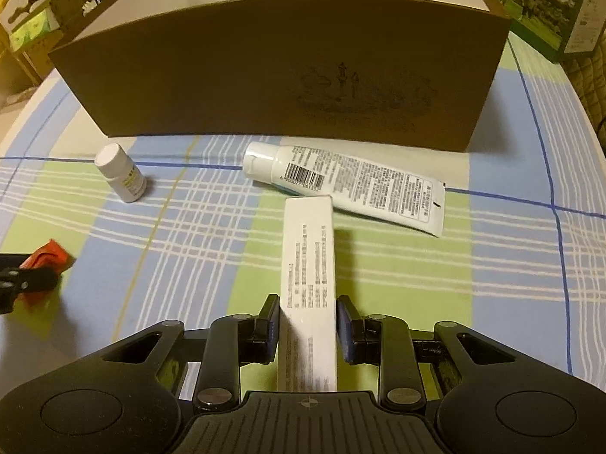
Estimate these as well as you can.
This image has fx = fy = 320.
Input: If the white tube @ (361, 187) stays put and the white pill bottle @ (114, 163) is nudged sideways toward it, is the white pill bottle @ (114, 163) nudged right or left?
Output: right
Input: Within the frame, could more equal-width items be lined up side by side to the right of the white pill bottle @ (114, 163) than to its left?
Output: yes
